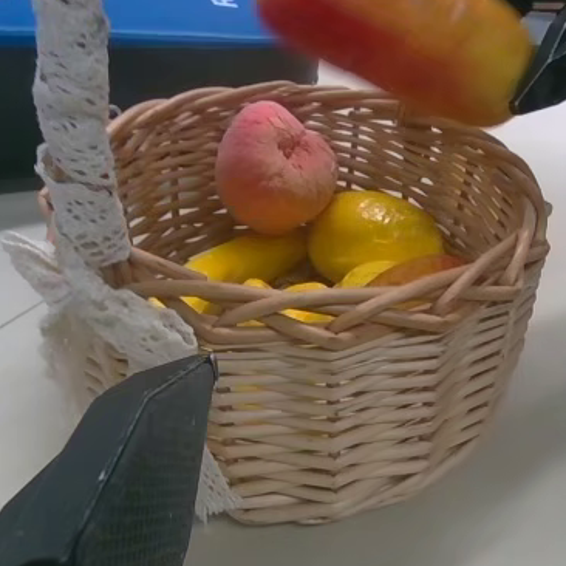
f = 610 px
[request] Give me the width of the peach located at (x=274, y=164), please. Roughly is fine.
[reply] 6 cm.
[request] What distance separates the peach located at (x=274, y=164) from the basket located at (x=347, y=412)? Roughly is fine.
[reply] 15 cm.
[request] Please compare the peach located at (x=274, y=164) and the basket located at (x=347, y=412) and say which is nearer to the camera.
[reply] The basket.
